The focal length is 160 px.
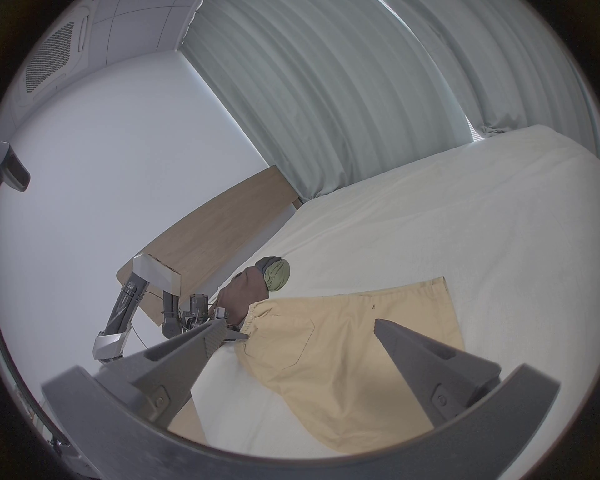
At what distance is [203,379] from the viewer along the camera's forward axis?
344 mm

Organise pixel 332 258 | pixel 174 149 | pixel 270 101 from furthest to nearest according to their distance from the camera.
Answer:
pixel 270 101
pixel 174 149
pixel 332 258

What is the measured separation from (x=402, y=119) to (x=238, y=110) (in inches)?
52.31

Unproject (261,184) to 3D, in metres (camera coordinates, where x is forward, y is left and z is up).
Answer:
(1.313, 0.322, 0.476)

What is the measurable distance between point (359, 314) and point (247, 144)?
5.332ft

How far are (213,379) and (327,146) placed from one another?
140.1 centimetres

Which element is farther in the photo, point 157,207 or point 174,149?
point 174,149

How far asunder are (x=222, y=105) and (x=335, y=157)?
1.270m

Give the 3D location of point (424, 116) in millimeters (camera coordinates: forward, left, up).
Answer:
(641, -726, 725)

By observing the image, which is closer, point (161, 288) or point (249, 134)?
point (161, 288)

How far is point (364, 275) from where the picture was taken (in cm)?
37.0

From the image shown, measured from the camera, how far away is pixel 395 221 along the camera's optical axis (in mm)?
467

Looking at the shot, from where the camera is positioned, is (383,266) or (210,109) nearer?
(383,266)

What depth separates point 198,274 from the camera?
0.889 metres

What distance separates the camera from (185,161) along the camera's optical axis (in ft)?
3.199

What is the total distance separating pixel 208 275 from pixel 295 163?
113.3cm

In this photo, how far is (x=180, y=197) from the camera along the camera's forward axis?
93.0 centimetres

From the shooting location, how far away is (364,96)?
745mm

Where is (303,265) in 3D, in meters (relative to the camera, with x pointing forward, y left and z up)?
(0.591, -0.015, -0.089)

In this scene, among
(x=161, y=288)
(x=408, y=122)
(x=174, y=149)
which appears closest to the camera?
(x=161, y=288)

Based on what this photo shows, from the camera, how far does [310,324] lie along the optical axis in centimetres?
32.3

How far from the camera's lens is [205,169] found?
3.528 ft

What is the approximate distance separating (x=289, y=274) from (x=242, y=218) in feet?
2.414
